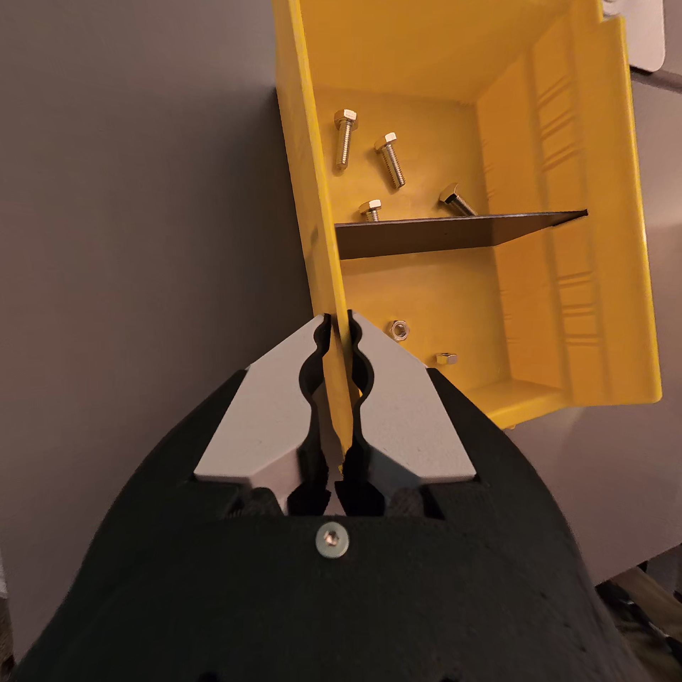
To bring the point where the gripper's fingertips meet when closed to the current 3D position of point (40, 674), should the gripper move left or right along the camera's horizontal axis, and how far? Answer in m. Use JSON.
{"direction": "left", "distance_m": 0.041}

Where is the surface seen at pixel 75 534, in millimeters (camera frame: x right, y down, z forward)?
(-164, 120, 177)

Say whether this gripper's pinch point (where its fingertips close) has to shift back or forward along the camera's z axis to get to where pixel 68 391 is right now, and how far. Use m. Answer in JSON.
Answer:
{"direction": "forward", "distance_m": 0.023}

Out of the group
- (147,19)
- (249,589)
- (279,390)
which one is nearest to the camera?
(249,589)

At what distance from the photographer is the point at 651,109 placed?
1.141 ft

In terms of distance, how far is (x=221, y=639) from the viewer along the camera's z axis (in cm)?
4.0

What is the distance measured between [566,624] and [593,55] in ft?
0.98

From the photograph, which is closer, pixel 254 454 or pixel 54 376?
pixel 254 454

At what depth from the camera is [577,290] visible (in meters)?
0.21

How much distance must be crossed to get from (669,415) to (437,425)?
48.6cm

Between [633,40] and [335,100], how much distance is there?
39.6 cm

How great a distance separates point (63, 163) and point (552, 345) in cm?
36.7

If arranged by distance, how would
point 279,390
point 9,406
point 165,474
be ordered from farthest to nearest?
point 9,406
point 279,390
point 165,474

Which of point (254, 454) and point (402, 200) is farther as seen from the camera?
point (402, 200)

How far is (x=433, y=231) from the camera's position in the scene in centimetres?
18.2

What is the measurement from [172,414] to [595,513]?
0.44m

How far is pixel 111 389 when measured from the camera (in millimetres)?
182

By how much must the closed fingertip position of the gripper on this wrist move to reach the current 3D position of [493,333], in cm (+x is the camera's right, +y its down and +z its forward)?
(14.2, 0.7, 11.3)

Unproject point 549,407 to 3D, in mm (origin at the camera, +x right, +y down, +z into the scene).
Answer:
(167, 53, 228)

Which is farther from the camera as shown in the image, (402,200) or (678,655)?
(678,655)

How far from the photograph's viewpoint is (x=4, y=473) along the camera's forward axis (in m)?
0.17

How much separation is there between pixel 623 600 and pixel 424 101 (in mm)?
616

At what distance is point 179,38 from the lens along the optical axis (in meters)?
0.19

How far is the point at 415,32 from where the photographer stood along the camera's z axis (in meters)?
0.19

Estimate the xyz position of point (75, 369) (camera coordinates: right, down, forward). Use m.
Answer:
(-0.164, 0.018, 0.176)

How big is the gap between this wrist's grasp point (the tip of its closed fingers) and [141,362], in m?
0.14

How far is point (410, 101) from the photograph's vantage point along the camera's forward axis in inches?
9.30
